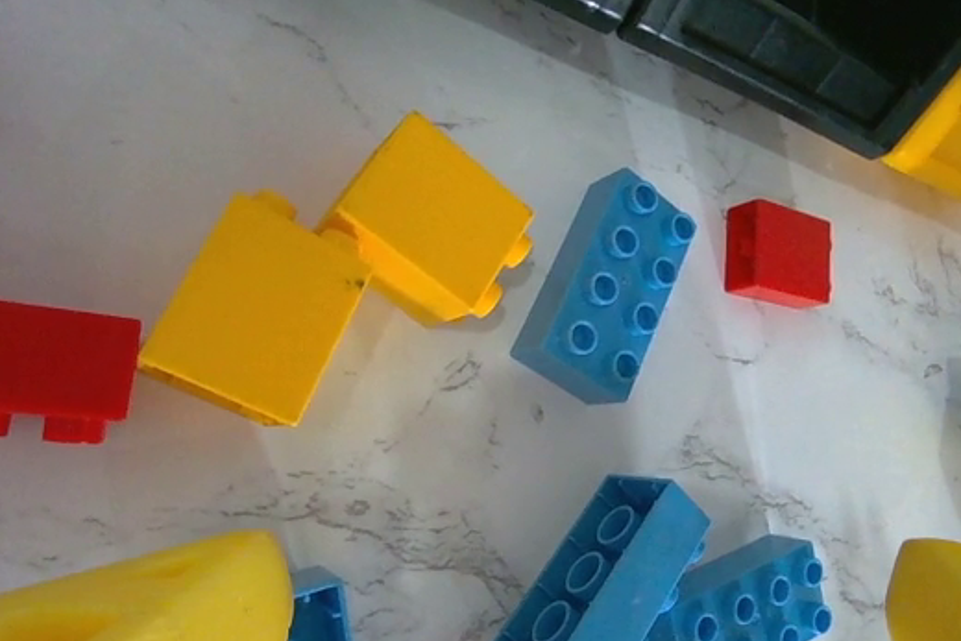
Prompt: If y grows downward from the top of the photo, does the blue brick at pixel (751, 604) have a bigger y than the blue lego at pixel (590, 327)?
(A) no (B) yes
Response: B

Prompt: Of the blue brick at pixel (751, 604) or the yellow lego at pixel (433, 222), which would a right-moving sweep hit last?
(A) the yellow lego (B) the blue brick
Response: B

